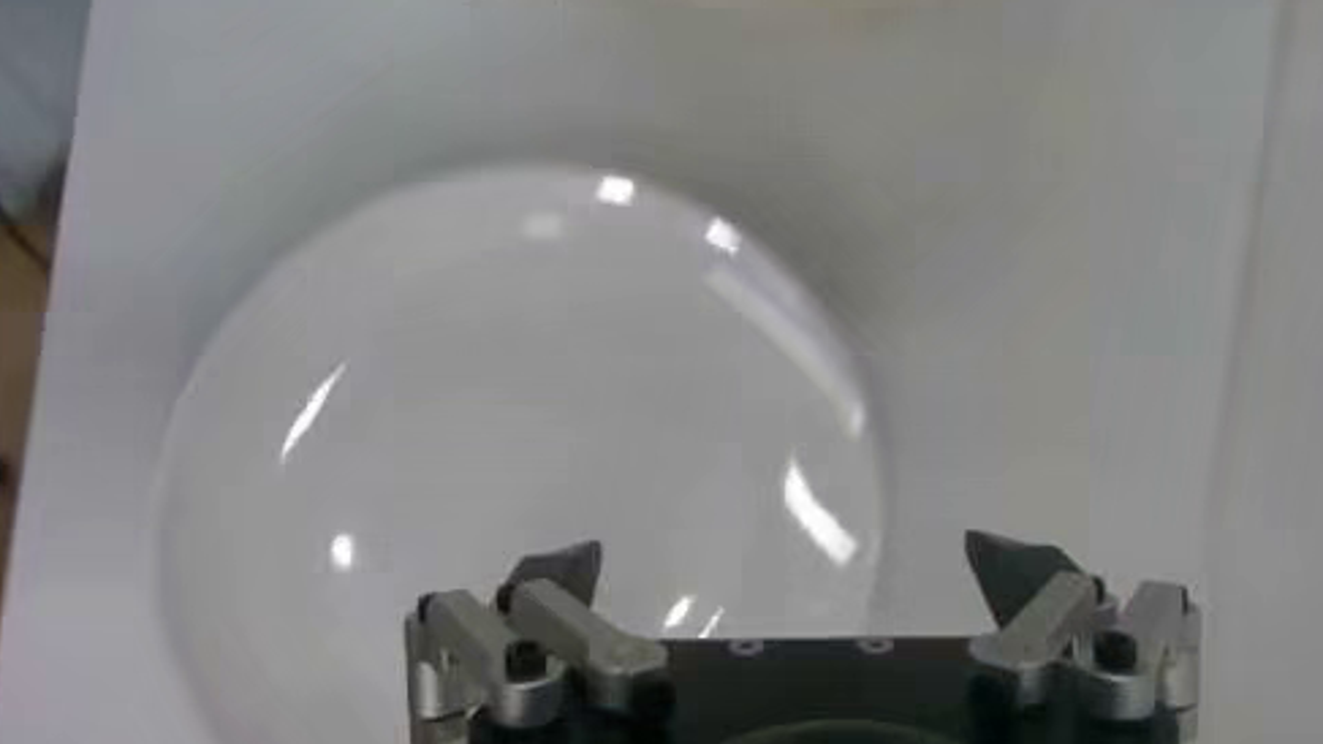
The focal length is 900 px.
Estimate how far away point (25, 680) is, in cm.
36.1
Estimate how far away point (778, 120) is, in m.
0.44
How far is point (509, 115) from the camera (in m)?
0.41
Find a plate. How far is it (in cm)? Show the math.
Pixel: (528, 435)
Opposite edges: (171, 617), (824, 321)
Size in pixels = sqrt((824 - 171)**2 + (617 - 321)**2) = 717 px
True size ~ 30.5 cm
Depth = focal length * true size / size in pixels = 900 * 30.5 / 717 = 38.3 cm
